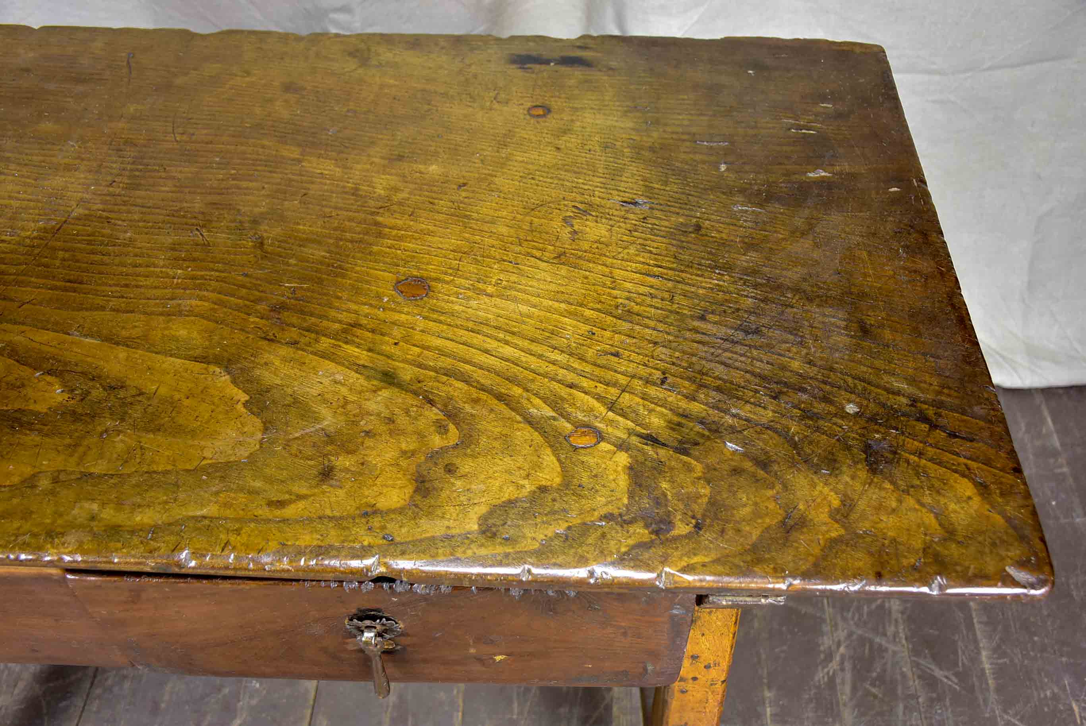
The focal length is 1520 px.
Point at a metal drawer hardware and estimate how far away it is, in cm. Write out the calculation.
Pixel: (375, 642)
Edges: (368, 609), (385, 696)
Size in pixels = √((385 − 368)² + (696 − 609)²) = 89 px
Physical size ≈ 7.5 cm
Depth = focal length × physical size ÷ size in pixels = 1520 × 7.5 ÷ 89 = 128.1 cm
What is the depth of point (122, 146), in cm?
148.7
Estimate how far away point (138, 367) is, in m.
1.287
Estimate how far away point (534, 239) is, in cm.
140.0
